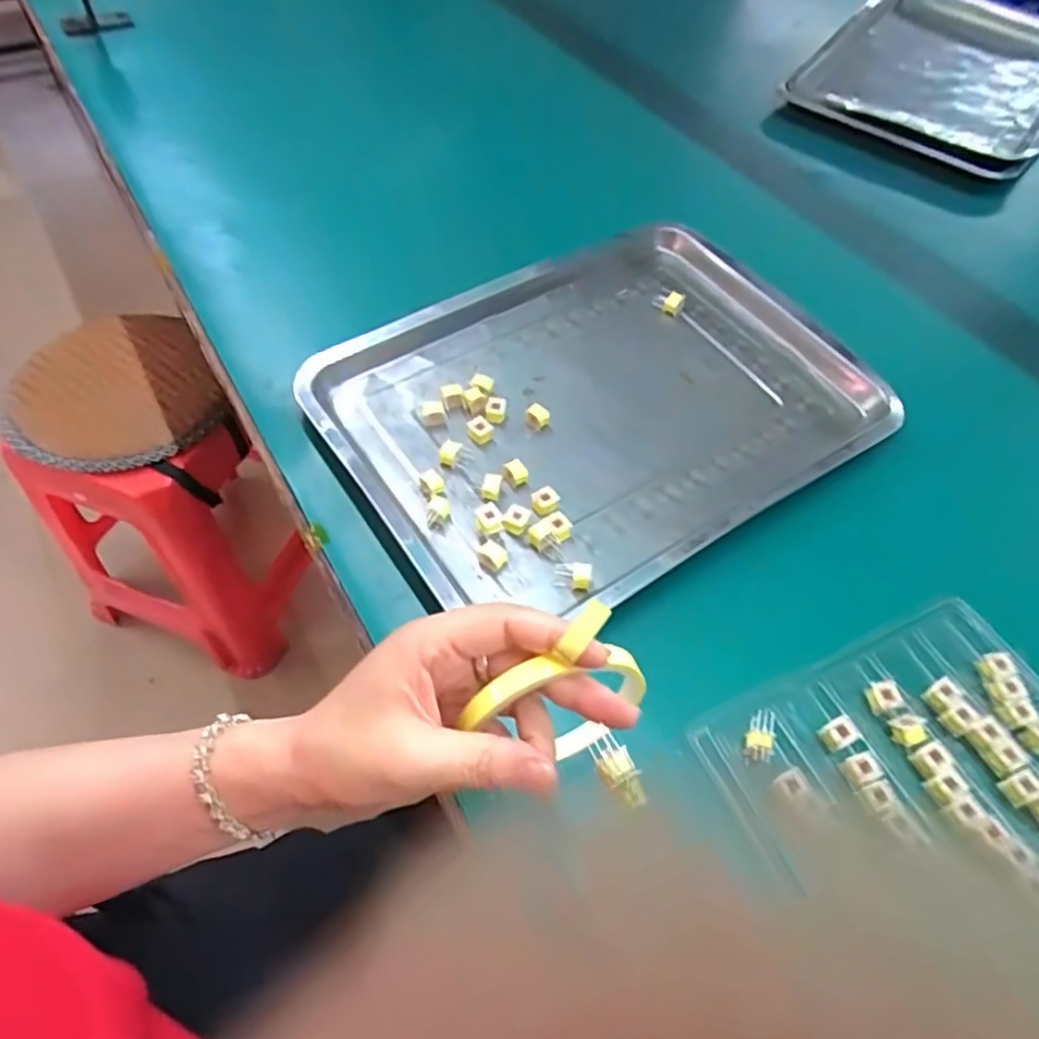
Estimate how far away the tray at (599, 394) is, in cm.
52.3
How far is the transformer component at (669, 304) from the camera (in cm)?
58.4
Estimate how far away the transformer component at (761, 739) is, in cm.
37.6
